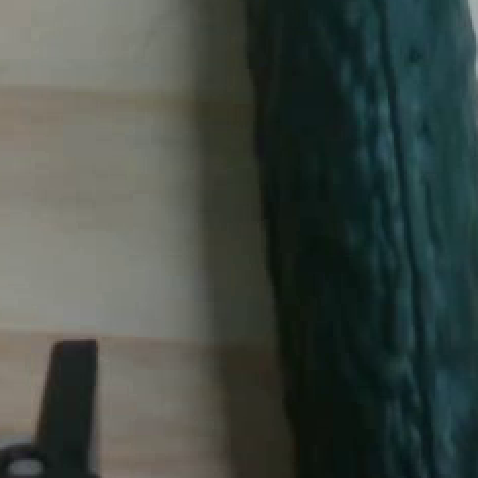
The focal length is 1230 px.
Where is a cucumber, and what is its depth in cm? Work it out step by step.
Location: (380, 250)
Edge pixels: (255, 129), (476, 104)
Size in the image = √((476 - 255)² + (129 - 104)²) = 222 px
Real size ≈ 3.6 cm
Distance = focal length × real size / size in the image = 1230 × 3.6 / 222 = 19.9 cm
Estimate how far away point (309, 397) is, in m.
0.19
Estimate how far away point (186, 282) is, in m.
0.23
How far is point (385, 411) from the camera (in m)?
0.18
